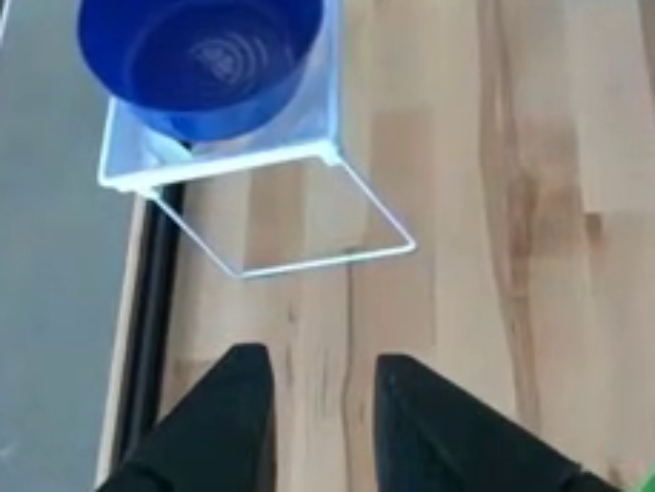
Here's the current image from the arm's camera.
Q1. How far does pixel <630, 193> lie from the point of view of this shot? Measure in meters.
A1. 0.544 meters.

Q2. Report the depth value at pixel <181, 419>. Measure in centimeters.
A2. 8.5 centimeters.

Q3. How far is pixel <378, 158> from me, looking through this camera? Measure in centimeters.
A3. 61.8 centimeters.

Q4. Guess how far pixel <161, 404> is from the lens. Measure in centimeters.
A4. 60.3 centimeters.

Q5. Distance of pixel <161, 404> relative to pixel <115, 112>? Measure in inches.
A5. 8.0 inches.

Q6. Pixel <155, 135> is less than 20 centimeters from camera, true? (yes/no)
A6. No.

